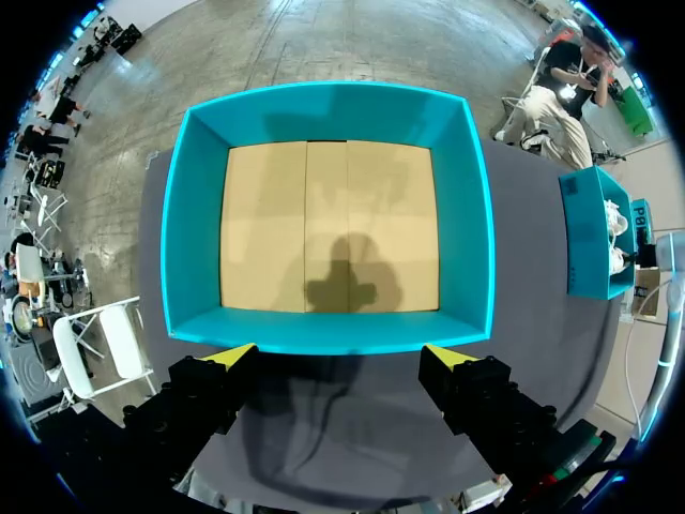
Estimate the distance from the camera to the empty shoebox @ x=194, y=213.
Close to 10.2 inches.
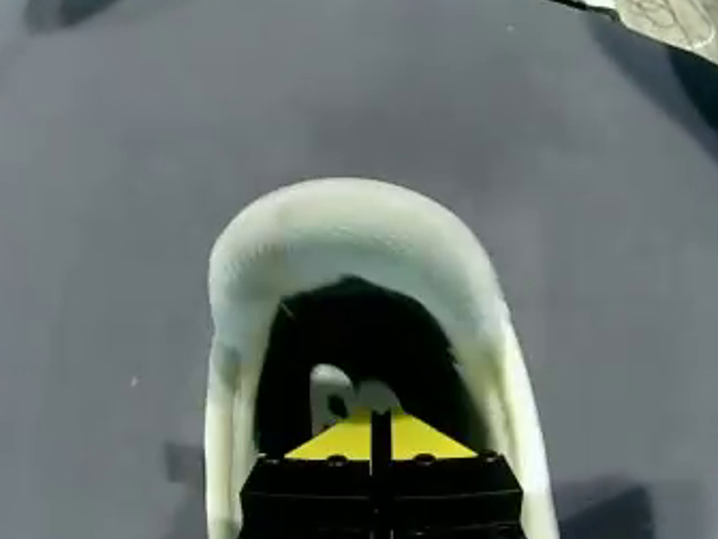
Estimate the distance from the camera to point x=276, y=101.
Close to 8.1 inches.
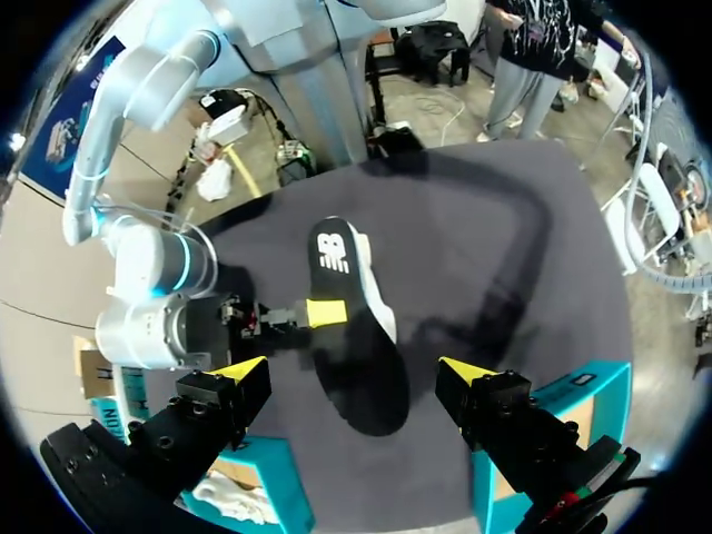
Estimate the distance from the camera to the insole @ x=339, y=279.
Close to 10.1 inches.
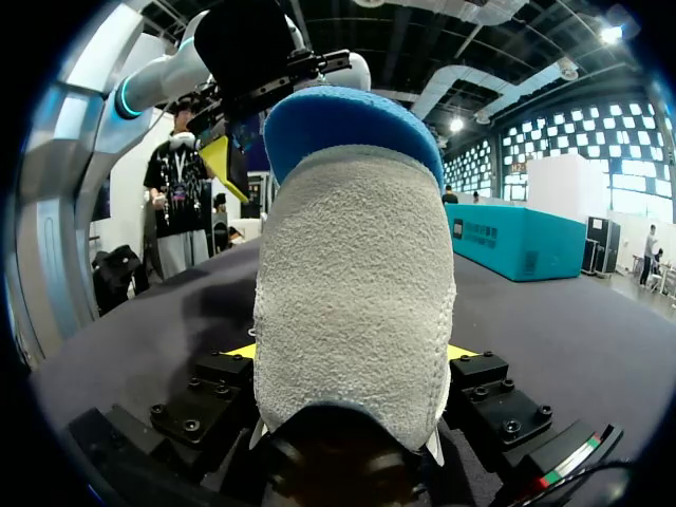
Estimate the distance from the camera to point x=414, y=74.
Close to 151.8 inches.
